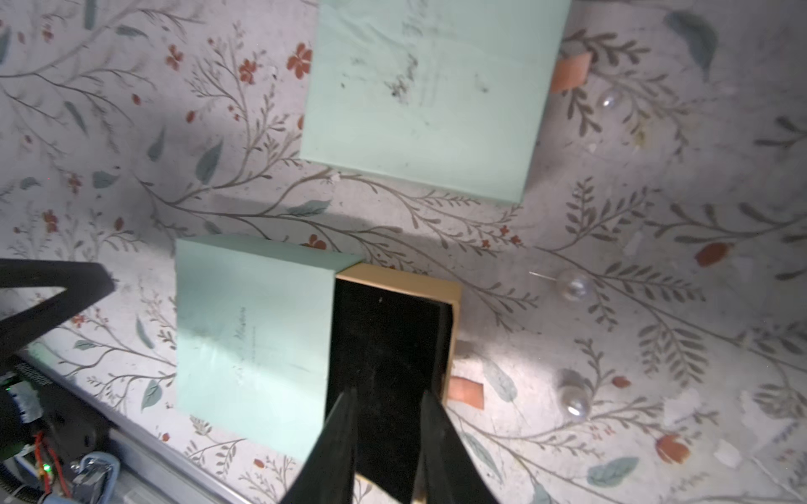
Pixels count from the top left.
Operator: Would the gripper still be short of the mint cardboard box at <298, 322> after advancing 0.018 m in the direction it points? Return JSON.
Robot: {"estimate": true}
